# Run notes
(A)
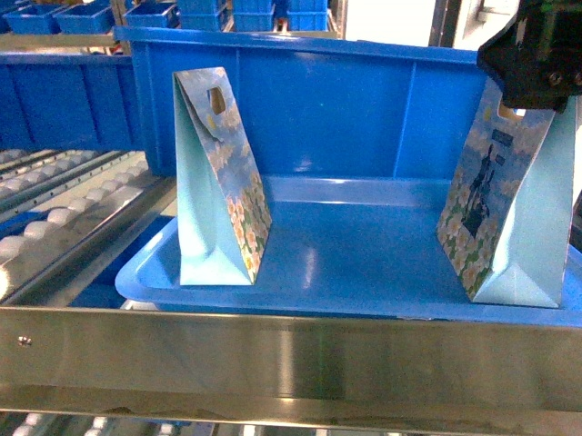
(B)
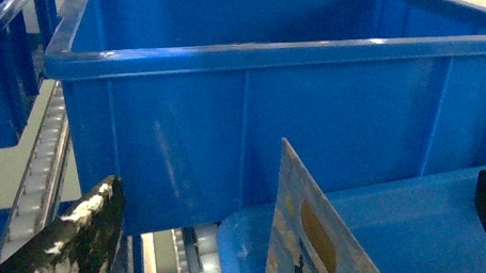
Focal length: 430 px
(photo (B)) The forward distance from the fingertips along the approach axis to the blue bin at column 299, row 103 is 23 cm.
